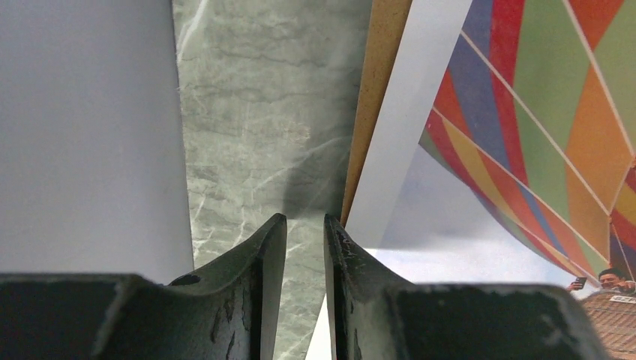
**Is 15 centimeters more than the distance from the fingertips to the board at (379, 76)? Return a boolean.**
true

